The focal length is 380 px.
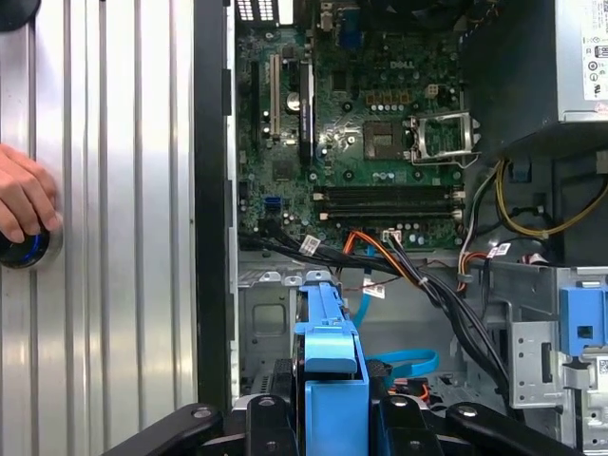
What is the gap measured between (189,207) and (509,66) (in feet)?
1.129

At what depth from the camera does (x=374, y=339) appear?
42.3 cm

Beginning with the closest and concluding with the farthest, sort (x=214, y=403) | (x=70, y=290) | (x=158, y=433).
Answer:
1. (x=158, y=433)
2. (x=214, y=403)
3. (x=70, y=290)

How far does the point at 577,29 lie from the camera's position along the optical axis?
272 mm

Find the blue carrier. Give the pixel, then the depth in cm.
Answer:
(327, 353), 12.4 cm

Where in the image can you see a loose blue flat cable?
(410, 361)

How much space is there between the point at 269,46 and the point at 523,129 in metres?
0.269

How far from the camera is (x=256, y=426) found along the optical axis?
96 mm

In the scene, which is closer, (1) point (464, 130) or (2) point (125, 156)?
(1) point (464, 130)

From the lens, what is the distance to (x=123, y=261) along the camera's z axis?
0.421 m

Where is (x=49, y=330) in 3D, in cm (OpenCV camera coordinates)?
(-28.1, 11.0, 41.7)

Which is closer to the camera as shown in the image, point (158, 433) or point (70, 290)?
point (158, 433)

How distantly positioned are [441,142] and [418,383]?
9.97 inches

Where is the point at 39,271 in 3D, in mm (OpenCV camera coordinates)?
(-294, 44, 418)

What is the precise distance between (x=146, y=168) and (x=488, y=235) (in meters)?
0.389

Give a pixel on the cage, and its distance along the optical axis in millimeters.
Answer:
(265, 314), 416 millimeters

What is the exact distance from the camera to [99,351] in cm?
41.7

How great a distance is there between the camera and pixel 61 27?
42.3 centimetres

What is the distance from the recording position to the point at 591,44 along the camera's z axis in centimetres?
27.2

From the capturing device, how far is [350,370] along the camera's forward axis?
12.4 centimetres
